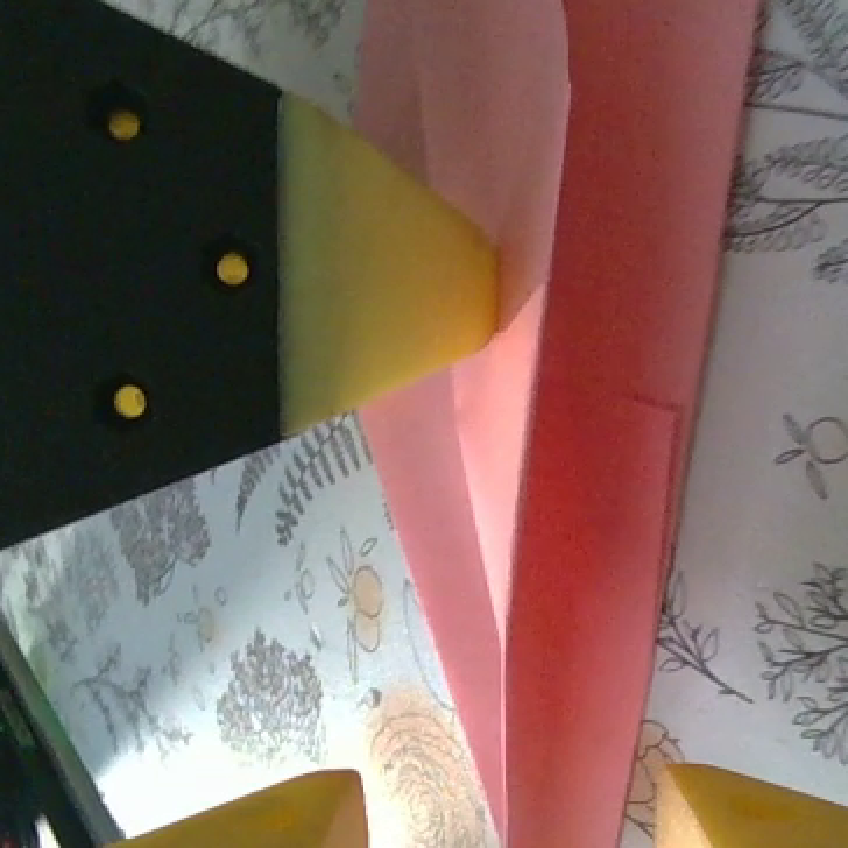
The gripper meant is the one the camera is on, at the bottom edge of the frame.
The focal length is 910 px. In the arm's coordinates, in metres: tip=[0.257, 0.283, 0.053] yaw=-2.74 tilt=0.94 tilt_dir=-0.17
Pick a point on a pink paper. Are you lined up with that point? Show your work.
Pink paper: pixel (532, 464)
Going straight down, the gripper lands at: (746, 732)
Offset right in the image ~ -0.029 m
Offset up in the image ~ 0.037 m
Image right, in the arm's axes = (cos(yaw), sin(yaw)) = (cos(-2.74), sin(-2.74)) = (-0.920, -0.391)
Image up, in the arm's axes = (-sin(yaw), cos(yaw)) = (0.391, -0.920)
Move = offset right * image right + offset up * image up = -0.029 * (-0.920, -0.391) + 0.037 * (0.391, -0.920) = (0.041, -0.023) m
Target = tip + move = (0.257, 0.283) + (0.041, -0.023) = (0.298, 0.260) m
Length of the move = sqrt(0.041**2 + (-0.023)**2) = 0.047 m
Lined up (within 0.02 m)? 0.047 >= 0.02, so no
